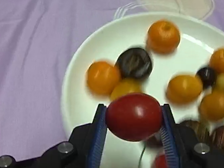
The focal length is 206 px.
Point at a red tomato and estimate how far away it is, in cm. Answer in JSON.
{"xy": [134, 116], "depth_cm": 10.5}
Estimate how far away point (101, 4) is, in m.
0.353
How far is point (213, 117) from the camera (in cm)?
21.0
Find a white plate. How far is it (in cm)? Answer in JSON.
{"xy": [96, 45], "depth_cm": 25.0}
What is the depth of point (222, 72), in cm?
25.0
